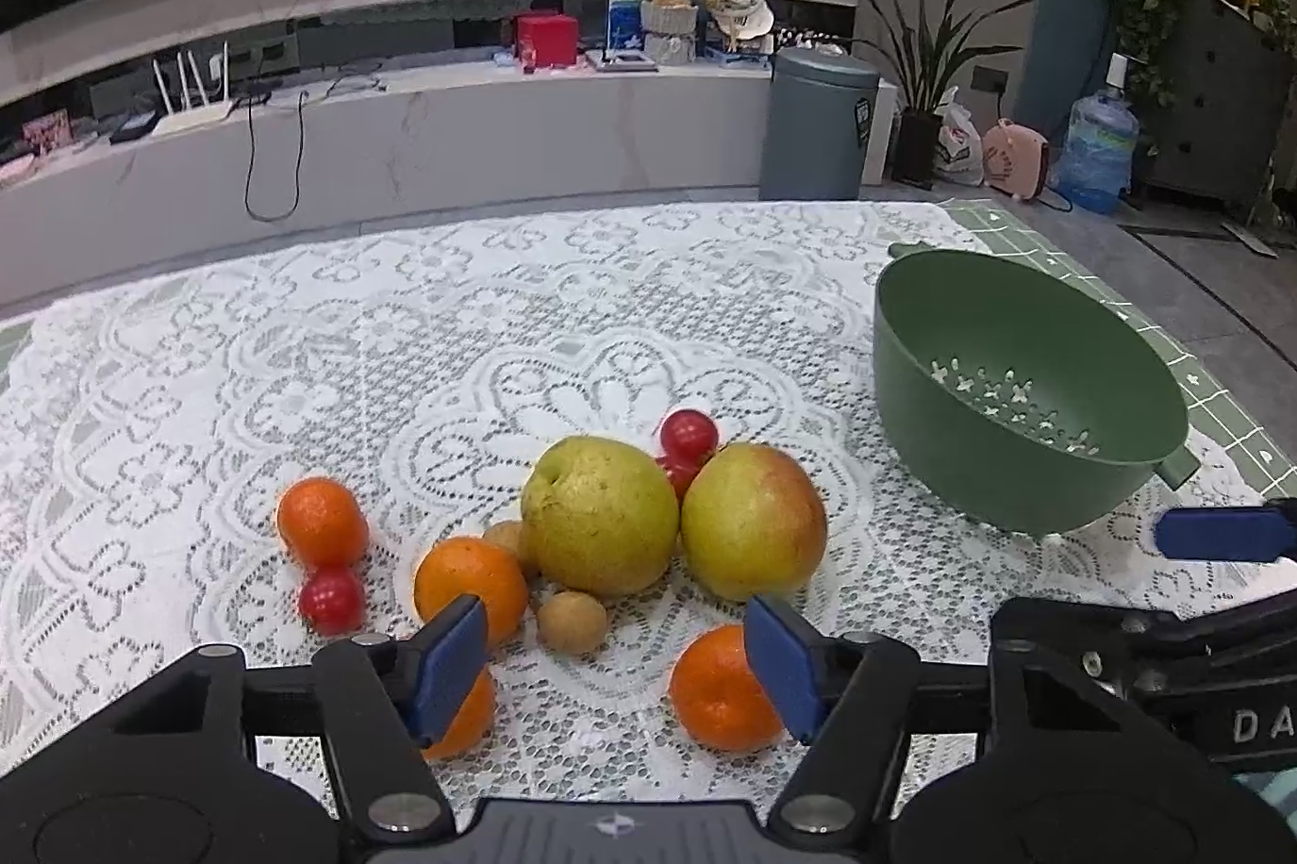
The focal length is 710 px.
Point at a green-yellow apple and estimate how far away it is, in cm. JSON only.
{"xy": [597, 502], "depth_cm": 26.6}
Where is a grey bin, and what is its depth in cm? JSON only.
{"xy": [823, 97], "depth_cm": 138.6}
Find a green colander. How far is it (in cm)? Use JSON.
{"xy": [1022, 400], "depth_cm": 41.8}
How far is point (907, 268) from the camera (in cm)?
38.4
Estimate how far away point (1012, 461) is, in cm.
27.7
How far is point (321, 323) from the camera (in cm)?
46.4
